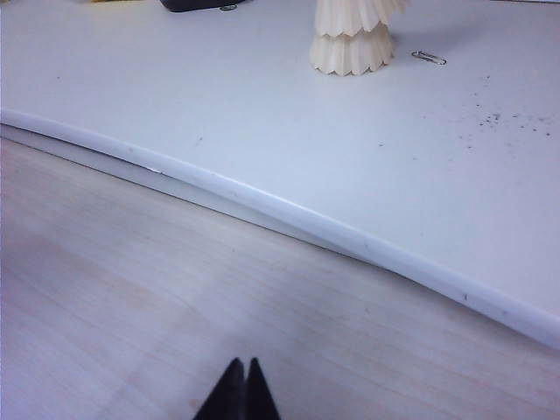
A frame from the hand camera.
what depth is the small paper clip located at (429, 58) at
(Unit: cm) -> It's about 28.9 cm away.
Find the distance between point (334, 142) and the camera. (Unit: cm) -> Around 23.2 cm.
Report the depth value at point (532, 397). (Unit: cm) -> I'd estimate 17.5 cm.
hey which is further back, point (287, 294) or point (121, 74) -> It's point (121, 74).
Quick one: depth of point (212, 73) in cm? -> 31.6 cm, roughly.
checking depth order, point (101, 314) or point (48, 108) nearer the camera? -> It looks like point (101, 314) is nearer.
